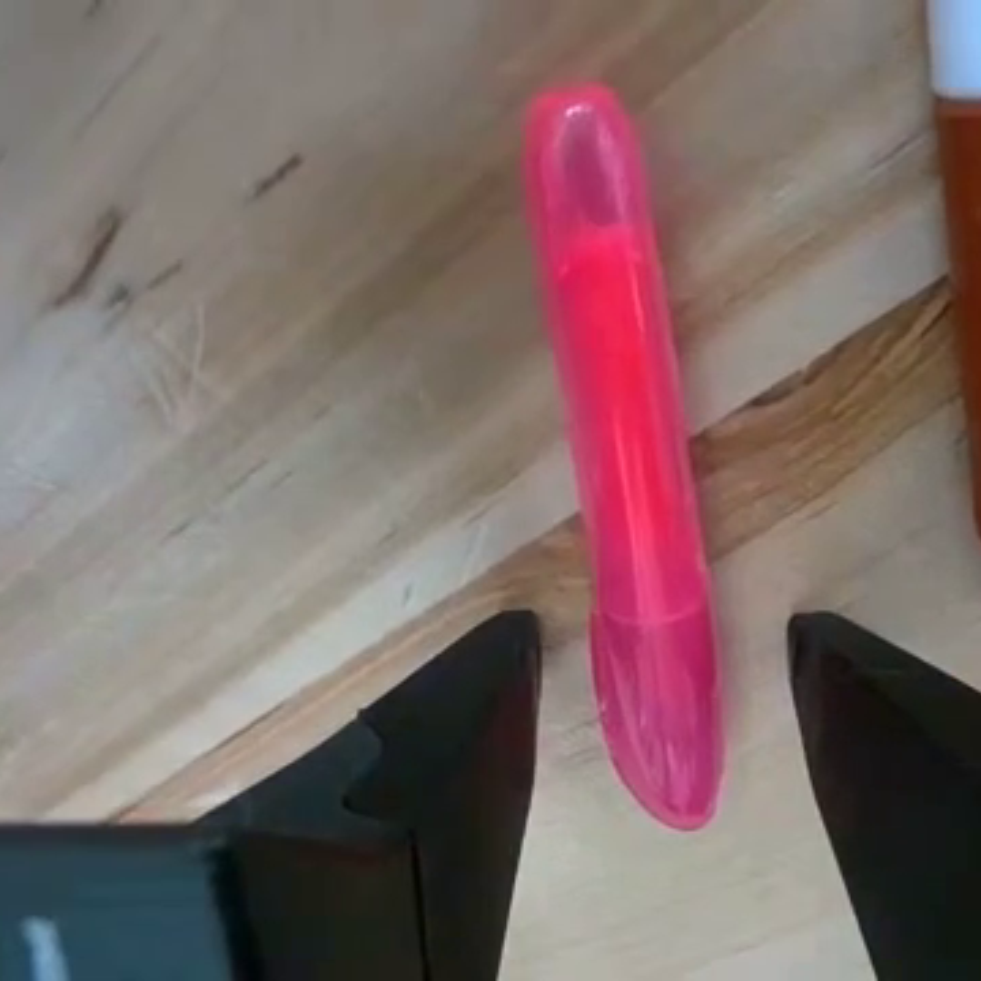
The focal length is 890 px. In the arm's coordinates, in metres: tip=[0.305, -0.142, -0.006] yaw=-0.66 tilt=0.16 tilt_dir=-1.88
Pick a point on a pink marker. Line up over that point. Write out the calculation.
Pink marker: pixel (655, 636)
Where the gripper would land: (685, 653)
Gap right in the image ≈ -0.006 m
Gap up in the image ≈ 0.012 m
Image right, in the arm's axes = (cos(yaw), sin(yaw)) = (cos(-0.66), sin(-0.66)) = (0.790, -0.613)
Image up, in the arm's axes = (-sin(yaw), cos(yaw)) = (0.613, 0.790)
Move = gap right · image right + gap up · image up = -0.006 · (0.790, -0.613) + 0.012 · (0.613, 0.790) = (0.003, 0.013) m
New position = tip + move = (0.305, -0.142) + (0.003, 0.013) = (0.308, -0.129) m
Distance to move = √(0.003² + 0.013²) = 0.013 m
Lined up before moving (within 0.02 m)? 0.013 < 0.02, so yes
